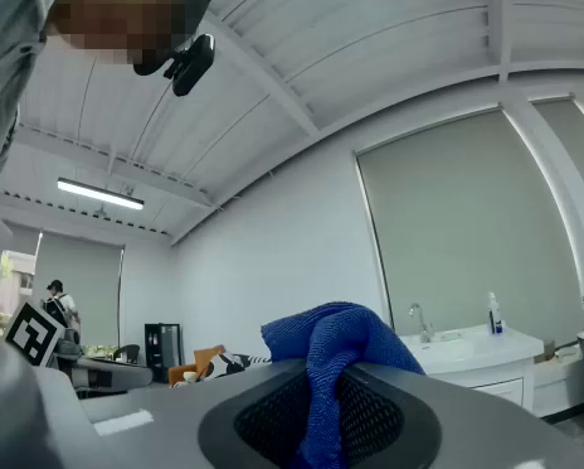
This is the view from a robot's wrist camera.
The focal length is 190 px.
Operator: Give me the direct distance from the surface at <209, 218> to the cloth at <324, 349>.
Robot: 3.32m
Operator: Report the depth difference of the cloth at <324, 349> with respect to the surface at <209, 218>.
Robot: -3.01m
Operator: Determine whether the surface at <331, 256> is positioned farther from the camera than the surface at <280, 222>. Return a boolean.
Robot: false
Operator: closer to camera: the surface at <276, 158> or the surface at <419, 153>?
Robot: the surface at <419, 153>
